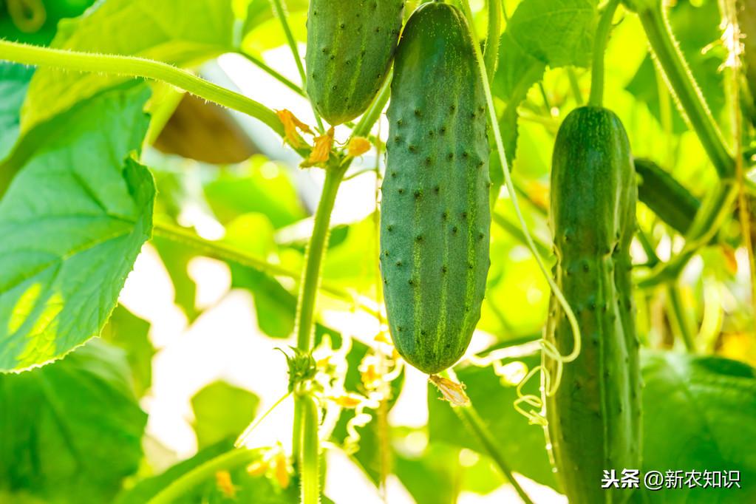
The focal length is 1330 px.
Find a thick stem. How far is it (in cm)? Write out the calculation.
Pixel: (312, 289)
Endpoints: (303, 483), (330, 166)
Size in the image = √((330 - 303)² + (483 - 166)²) = 318 px
Real size ≈ 13.1 cm
Depth = focal length · real size / size in the image = 1330 · 13.1 / 318 = 54.8 cm
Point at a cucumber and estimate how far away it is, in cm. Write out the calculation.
Pixel: (665, 196)
Endpoints: (635, 158), (690, 224)
Size in the image = √((690 - 635)² + (224 - 158)²) = 86 px
Real size ≈ 3.9 cm
Depth = focal length · real size / size in the image = 1330 · 3.9 / 86 = 60.3 cm
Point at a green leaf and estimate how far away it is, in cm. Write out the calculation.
Pixel: (497, 421)
Endpoints: (429, 384), (555, 479)
Size in the image = √((555 - 429)² + (479 - 384)²) = 158 px
Real size ≈ 7.6 cm
Depth = focal length · real size / size in the image = 1330 · 7.6 / 158 = 64.0 cm
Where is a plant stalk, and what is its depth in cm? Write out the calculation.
Pixel: (686, 89)
Endpoints: (646, 9), (730, 177)
Size in the image = √((730 - 646)² + (177 - 9)²) = 188 px
Real size ≈ 7.8 cm
Depth = focal length · real size / size in the image = 1330 · 7.8 / 188 = 55.2 cm
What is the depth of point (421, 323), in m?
0.45
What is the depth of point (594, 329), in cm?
51.2
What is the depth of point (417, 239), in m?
0.46
